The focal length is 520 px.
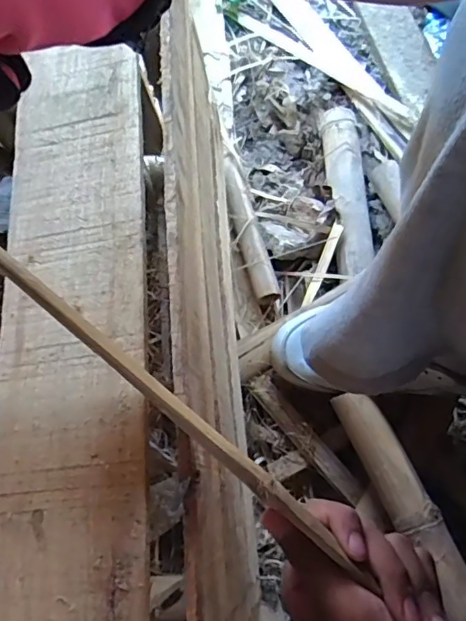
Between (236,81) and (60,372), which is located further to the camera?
(236,81)

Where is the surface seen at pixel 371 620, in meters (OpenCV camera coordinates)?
(0.068, 0.152, 0.256)

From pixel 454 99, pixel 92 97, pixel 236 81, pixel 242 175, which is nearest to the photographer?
pixel 454 99

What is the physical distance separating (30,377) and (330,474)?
40.4cm

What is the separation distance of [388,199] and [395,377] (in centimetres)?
45.0

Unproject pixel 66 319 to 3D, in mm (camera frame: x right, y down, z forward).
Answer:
(-83, 5, 257)

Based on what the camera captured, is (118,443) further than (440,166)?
Yes

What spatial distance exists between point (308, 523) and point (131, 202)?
21.6cm

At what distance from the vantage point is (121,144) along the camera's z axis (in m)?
0.348

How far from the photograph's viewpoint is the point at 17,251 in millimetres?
332

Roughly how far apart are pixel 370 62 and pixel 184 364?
30.82 inches

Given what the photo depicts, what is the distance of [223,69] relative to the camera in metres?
0.910

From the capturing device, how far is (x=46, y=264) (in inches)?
12.82

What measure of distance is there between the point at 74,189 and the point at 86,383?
0.436 feet

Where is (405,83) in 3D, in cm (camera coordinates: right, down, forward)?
(28.1, -37.3, 85.6)

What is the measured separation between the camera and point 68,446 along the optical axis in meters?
0.282

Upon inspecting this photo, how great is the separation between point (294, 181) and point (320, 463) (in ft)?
1.430

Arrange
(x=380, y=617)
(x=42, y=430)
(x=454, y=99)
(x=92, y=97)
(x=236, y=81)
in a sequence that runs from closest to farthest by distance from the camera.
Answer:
(x=454, y=99)
(x=380, y=617)
(x=42, y=430)
(x=92, y=97)
(x=236, y=81)

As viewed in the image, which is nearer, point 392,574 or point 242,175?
point 392,574

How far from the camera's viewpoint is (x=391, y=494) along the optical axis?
0.533 meters

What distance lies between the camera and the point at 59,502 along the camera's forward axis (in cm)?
27.3

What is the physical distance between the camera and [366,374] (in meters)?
0.344

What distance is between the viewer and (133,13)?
8.50 inches
